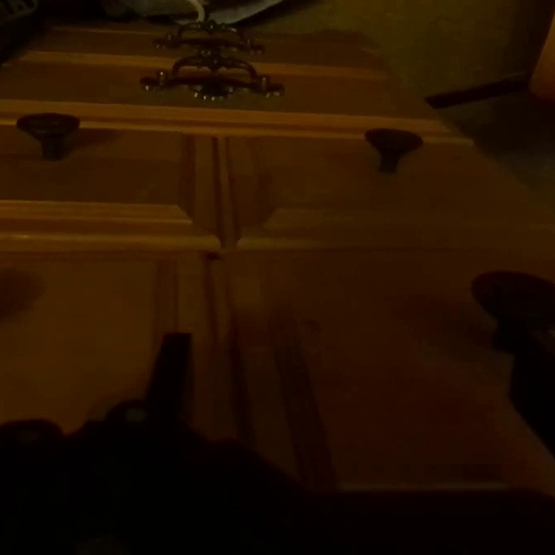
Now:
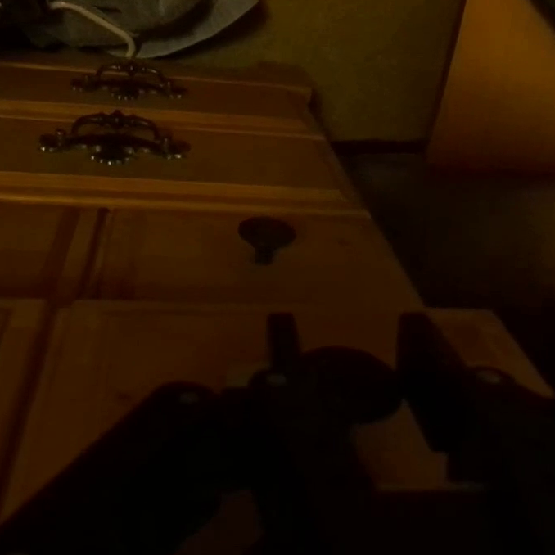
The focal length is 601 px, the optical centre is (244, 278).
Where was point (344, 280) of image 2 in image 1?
[470, 187]
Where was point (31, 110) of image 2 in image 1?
[123, 61]
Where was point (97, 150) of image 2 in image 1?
[199, 89]
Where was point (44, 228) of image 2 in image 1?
[169, 146]
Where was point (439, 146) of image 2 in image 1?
[545, 70]
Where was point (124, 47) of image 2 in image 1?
[193, 15]
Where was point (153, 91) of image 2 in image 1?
[233, 48]
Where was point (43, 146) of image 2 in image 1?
[147, 86]
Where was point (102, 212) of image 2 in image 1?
[215, 140]
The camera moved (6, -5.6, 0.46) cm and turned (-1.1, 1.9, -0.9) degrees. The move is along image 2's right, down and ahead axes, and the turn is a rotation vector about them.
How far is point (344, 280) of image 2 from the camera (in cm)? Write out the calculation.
Match in image 1: (470, 187)
Lens distortion: small
Without the rotation = (470, 187) rotated by (1.1, -1.9, 0.9) degrees = (450, 180)
Shift in x = 450 − 344 = 106 px
Pixels from centre = 450 − 244 = 206 px
Depth = (focal length × move right − pixels from centre × move ahead) / shift = (601 × 6 − 206 × 0.46) / 106 = (3606 − 94.76) / 106 = 3511.24 / 106 = 33.1 cm
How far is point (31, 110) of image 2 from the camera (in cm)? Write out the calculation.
Match in image 1: (123, 61)
Lens distortion: small
Without the rotation = (123, 61) rotated by (1.1, -1.9, 0.9) degrees = (105, 44)
Shift in x = 105 − 31 = 74 px
Pixels from centre = 105 − 244 = -139 px
Depth = (focal length × move right − pixels from centre × move ahead) / shift = (601 × 6 − (-139) × 0.46) / 74 = (3606 − (-63.94)) / 74 = 3669.94 / 74 = 49.6 cm
